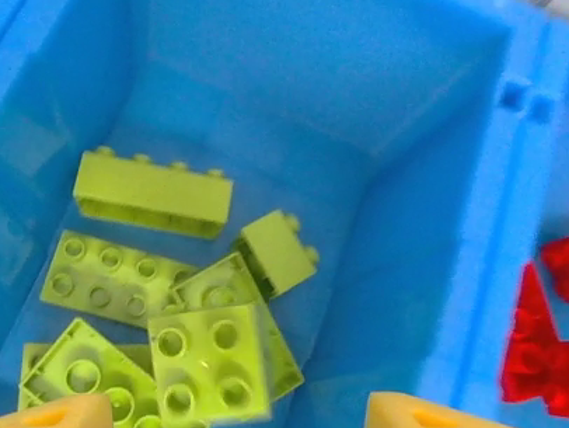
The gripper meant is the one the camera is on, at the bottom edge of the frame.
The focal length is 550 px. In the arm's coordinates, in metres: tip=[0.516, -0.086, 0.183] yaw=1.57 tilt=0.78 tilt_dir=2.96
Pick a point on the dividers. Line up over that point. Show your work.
Dividers: pixel (491, 244)
Going straight down, the gripper lands at: (189, 413)
Offset right in the image ≈ 0.082 m
Offset up in the image ≈ 0.047 m
Image right, in the arm's axes = (cos(yaw), sin(yaw)) = (cos(1.57), sin(1.57)) = (0.001, 1.000)
Image up, in the arm's axes = (-sin(yaw), cos(yaw)) = (-1.000, 0.001)
Move = offset right × image right + offset up × image up = 0.082 × (0.001, 1.000) + 0.047 × (-1.000, 0.001) = (-0.047, 0.082) m
Target = tip + move = (0.516, -0.086) + (-0.047, 0.082) = (0.469, -0.004) m
Length of the move = √((-0.047)² + 0.082²) = 0.095 m
Lined up before the move (within 0.02 m)? 0.095 ≥ 0.02, so no
